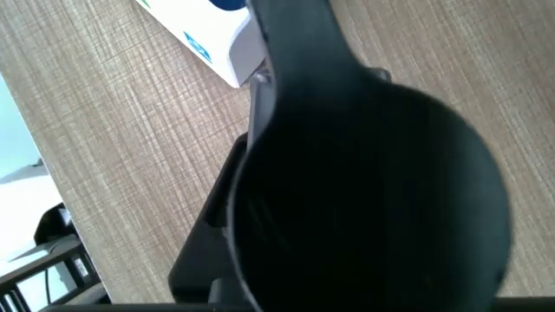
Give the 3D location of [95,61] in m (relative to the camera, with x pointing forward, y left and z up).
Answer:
(0.164, 0.105, 0.055)

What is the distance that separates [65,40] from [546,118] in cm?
28.1

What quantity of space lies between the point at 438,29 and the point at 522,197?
10.6 cm

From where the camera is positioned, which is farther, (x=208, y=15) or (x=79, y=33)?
(x=79, y=33)

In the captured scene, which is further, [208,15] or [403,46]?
[403,46]

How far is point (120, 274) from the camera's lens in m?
0.16

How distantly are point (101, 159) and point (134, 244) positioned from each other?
0.05 meters

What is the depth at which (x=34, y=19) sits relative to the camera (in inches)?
6.53

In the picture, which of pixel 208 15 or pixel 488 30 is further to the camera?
pixel 488 30

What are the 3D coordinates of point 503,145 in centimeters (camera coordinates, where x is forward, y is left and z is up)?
(15.8, -12.8, 0.5)

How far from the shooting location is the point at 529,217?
6.13 inches

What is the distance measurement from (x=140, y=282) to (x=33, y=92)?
0.13 m

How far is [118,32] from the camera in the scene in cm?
16.5

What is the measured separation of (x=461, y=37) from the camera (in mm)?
161

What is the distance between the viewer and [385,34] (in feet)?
0.53

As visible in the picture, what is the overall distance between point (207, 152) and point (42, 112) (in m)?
0.10

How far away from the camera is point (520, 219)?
0.512 feet

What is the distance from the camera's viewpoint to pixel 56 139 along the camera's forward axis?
0.16 metres

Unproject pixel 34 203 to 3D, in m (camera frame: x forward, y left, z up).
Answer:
(0.690, 0.595, -0.120)

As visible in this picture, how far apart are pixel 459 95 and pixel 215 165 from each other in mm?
144

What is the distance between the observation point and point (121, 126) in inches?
6.38
